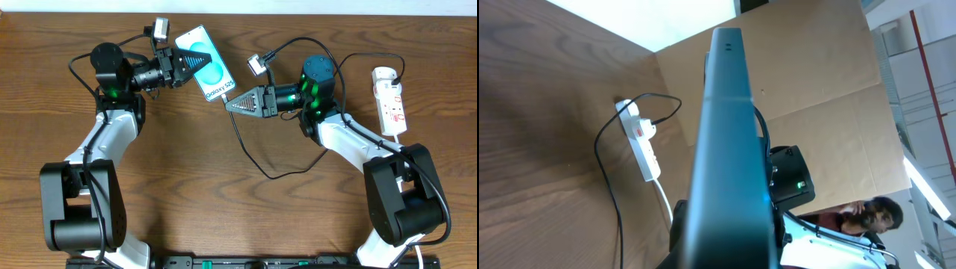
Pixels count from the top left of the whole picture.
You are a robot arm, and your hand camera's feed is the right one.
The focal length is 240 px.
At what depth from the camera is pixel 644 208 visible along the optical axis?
558 millimetres

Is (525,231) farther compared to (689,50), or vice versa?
(689,50)

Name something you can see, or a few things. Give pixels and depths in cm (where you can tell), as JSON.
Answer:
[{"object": "socket", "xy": [644, 146], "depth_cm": 59.7}, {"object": "person", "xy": [867, 216]}]

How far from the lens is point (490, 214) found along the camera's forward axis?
0.26 m

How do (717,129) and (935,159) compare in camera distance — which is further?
(935,159)

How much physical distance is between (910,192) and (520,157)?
4415mm

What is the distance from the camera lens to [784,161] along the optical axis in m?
0.28

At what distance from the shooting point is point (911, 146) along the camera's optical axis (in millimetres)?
3050

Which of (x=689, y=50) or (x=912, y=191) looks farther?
(x=912, y=191)

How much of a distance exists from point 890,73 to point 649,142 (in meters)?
3.47

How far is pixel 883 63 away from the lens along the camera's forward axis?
307.8 cm

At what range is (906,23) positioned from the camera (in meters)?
2.98

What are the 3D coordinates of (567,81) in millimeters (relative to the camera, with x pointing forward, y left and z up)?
(444, 282, 100)

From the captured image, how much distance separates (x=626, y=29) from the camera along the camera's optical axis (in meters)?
0.71

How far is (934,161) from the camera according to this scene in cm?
301.3

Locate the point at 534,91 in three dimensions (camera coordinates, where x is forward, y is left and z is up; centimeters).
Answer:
(36.5, 28.3, 6.5)

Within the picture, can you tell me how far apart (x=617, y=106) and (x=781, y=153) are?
43.8 cm

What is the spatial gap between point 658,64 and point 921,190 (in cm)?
336.0
